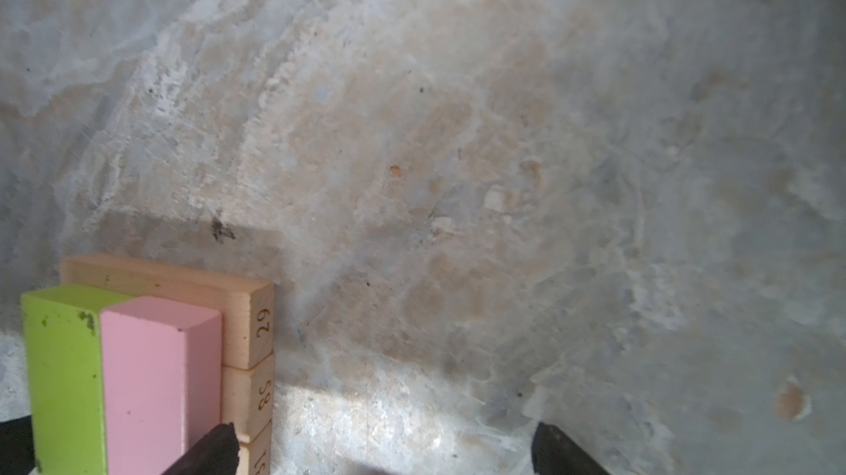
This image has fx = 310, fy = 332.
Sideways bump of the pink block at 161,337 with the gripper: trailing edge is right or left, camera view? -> right
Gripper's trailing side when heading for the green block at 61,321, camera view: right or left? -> right
